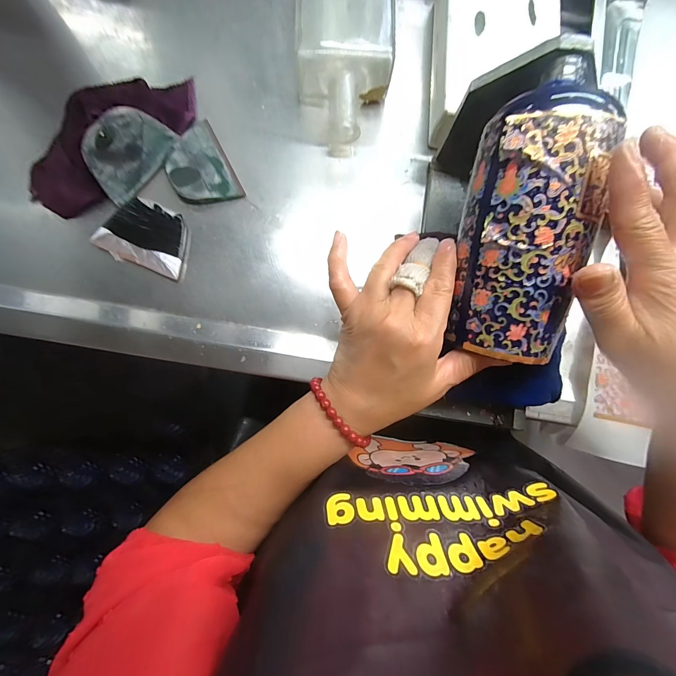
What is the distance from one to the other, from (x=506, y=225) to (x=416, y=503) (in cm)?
18.5

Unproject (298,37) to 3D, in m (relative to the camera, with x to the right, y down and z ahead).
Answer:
(-0.035, -0.265, 0.283)

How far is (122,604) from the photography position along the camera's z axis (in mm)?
194

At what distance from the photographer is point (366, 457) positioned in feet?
0.92

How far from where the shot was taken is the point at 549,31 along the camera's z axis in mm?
292

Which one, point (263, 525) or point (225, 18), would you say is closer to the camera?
point (263, 525)

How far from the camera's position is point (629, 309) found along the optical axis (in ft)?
0.59

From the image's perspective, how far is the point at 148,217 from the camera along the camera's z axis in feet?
0.99

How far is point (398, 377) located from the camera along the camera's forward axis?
0.21m

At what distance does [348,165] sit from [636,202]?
0.24 m

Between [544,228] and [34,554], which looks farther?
[34,554]

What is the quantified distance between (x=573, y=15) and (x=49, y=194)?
0.58 meters

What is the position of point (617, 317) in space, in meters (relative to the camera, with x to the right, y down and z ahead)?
(0.158, -0.012, 0.181)

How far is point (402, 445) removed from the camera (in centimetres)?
31.8

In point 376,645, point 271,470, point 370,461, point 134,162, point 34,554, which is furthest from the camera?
point 34,554

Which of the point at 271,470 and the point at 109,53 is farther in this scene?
the point at 109,53

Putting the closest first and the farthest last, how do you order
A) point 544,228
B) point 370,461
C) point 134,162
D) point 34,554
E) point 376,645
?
point 376,645
point 544,228
point 370,461
point 134,162
point 34,554

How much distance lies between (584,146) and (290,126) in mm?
261

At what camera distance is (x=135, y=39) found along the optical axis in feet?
1.07

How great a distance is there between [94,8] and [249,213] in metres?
0.27

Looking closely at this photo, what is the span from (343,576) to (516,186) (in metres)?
0.24

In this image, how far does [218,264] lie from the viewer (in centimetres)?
31.2

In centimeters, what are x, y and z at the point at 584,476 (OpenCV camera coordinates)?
(34.1, 19.1, 44.4)
